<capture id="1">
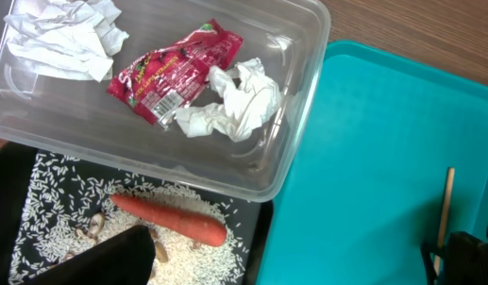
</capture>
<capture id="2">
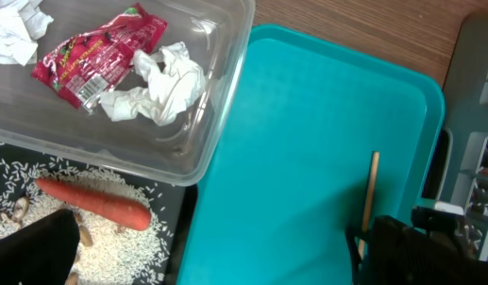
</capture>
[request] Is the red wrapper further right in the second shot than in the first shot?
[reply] no
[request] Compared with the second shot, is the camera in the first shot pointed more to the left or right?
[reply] left
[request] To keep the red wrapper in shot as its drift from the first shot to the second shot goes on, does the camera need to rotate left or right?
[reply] left
